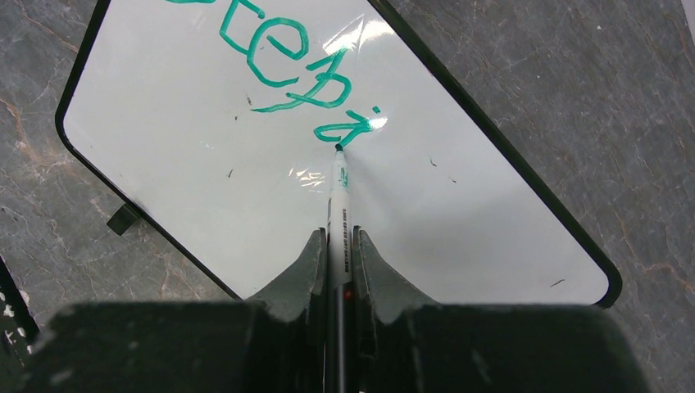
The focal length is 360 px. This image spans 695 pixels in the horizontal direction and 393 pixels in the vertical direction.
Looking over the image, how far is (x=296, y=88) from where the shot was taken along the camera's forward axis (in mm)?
176

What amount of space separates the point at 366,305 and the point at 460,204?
0.12 meters

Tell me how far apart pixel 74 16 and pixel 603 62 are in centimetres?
49.2

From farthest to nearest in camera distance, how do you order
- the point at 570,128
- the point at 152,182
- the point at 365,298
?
the point at 570,128 → the point at 152,182 → the point at 365,298

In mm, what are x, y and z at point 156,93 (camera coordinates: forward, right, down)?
(200, -108, -59)

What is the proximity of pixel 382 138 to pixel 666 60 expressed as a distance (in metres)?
0.43

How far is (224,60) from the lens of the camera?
0.587 ft

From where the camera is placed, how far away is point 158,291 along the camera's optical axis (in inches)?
10.77

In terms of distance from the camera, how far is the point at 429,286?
20.9cm

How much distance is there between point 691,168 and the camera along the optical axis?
406 millimetres

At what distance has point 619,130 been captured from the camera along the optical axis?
1.249 feet

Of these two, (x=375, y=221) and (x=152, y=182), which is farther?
(x=152, y=182)

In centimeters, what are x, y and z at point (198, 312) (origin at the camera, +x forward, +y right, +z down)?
(3.5, -1.5, 1.1)

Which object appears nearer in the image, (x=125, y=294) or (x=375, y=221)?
(x=375, y=221)

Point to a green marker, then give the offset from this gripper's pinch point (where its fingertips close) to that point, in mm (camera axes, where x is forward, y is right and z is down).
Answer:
(340, 213), offset (-2, -1, -10)

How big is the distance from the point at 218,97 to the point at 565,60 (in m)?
0.36

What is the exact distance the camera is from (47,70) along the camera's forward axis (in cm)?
25.7

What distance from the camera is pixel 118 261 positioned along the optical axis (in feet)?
0.88
